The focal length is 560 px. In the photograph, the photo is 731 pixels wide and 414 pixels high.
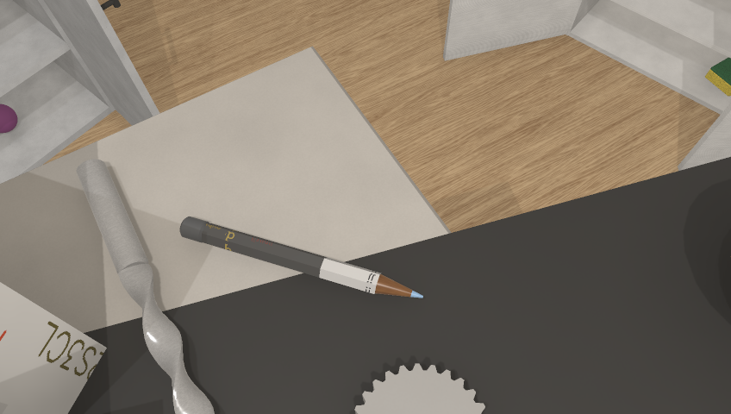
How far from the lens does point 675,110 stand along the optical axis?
4.315 ft

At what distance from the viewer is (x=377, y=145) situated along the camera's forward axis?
0.830 feet

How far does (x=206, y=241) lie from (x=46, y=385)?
73 mm

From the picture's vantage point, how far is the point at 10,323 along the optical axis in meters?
0.160

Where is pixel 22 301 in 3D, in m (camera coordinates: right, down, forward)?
(-0.099, 0.027, 0.162)

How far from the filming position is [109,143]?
0.258 metres

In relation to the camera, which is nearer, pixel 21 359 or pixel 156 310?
pixel 21 359

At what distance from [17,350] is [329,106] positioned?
159 mm

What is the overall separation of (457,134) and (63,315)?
3.778 ft

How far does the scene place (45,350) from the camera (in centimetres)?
17.8

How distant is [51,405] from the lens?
189 millimetres

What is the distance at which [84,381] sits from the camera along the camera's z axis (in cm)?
20.4

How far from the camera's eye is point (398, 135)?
130.3 centimetres

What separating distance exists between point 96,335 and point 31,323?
0.048 metres

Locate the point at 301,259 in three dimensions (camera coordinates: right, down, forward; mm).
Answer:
(-25, 20, 218)

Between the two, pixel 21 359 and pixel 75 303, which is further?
pixel 75 303

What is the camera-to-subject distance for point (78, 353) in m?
0.195

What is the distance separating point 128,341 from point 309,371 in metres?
0.070

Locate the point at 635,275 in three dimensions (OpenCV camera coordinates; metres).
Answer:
(0.106, 0.027, 0.219)

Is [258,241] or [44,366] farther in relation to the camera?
[258,241]

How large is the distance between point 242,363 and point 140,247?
0.062 m
